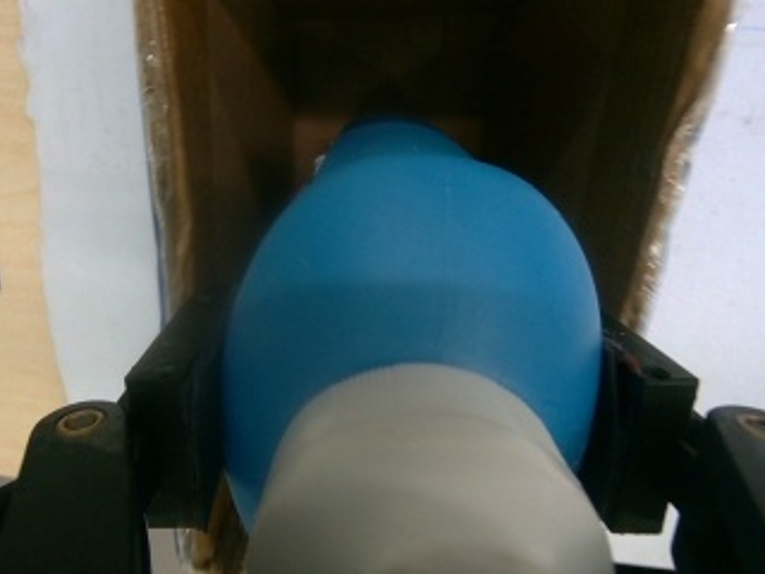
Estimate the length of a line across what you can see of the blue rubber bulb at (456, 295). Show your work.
Physical size ≈ 5.5 cm
Opposite edges: (227, 339), (589, 271)
Apparent size = √((589 − 227)² + (339 − 271)²) = 368 px
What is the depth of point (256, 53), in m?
0.164
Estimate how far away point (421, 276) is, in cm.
6.8
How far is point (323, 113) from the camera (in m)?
0.247
